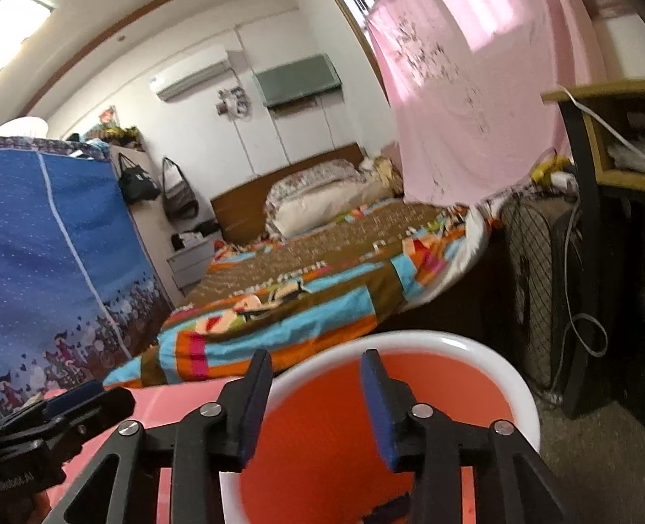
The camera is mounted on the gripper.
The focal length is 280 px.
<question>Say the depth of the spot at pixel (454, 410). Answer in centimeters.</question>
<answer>25.1 cm</answer>
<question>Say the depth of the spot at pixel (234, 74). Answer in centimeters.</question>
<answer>221.2 cm</answer>
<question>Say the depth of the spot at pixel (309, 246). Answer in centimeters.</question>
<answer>144.7 cm</answer>
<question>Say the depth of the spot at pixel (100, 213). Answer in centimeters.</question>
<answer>129.8 cm</answer>
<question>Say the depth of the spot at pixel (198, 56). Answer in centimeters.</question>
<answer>197.9 cm</answer>
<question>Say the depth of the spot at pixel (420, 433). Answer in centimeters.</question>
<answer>7.0 cm</answer>
